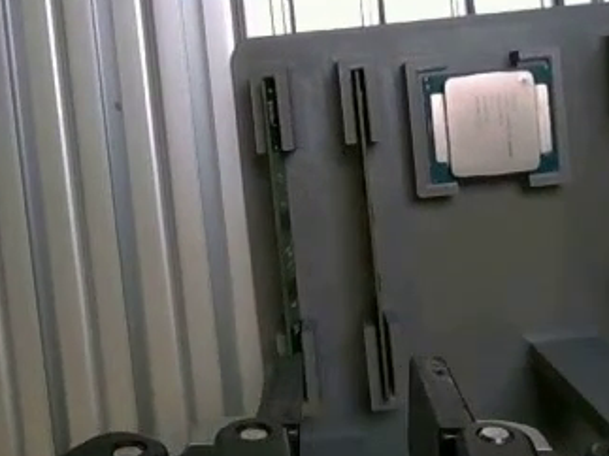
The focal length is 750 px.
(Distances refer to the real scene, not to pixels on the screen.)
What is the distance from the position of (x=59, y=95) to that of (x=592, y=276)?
9.75 inches

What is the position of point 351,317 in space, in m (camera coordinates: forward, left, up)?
(0.328, -0.020, -0.038)

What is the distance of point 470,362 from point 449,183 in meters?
0.08

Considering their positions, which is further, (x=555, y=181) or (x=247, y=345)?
(x=247, y=345)

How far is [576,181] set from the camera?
32.1 cm

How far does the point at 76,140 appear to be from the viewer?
0.33 m

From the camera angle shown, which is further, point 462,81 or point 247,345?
point 247,345

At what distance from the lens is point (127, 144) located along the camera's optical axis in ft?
1.07

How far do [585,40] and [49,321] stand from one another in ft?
0.88

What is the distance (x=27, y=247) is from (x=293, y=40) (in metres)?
0.15

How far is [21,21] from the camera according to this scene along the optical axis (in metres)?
0.32

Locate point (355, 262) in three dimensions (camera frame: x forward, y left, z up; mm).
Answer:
(326, -22, -15)

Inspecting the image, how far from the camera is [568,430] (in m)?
0.34

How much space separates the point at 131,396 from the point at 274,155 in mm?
131

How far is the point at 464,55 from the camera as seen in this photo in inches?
12.37

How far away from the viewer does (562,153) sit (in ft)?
1.01

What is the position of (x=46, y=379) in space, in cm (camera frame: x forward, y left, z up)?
(33.9, 11.7, -6.8)

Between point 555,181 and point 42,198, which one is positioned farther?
point 42,198

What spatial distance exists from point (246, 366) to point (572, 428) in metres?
0.15

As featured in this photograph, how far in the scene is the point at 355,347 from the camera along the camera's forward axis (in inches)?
12.99

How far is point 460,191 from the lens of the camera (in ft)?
1.05
